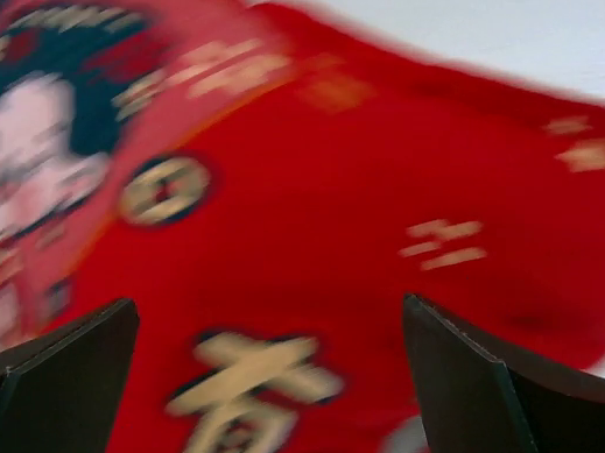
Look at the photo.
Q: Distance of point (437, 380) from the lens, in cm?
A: 11.5 cm.
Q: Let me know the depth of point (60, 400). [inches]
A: 3.7 in.
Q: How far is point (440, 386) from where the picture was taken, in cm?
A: 11.3 cm.
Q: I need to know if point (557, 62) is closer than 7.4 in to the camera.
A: No.
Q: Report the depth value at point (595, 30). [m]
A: 0.312 m.
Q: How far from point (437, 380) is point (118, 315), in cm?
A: 8.9 cm.
